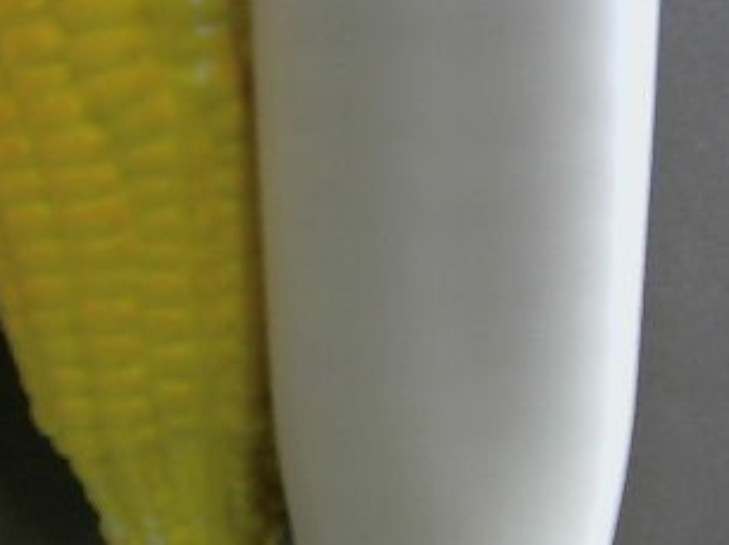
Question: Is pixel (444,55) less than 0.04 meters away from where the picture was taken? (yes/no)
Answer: No.

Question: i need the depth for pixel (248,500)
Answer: 12.0 centimeters.

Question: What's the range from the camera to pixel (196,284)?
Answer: 11.4 centimeters.

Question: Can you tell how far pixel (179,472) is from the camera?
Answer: 11.9 centimeters.

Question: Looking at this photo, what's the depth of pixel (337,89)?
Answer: 10.2 centimeters.

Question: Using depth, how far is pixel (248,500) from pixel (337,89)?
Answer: 4.7 centimeters.

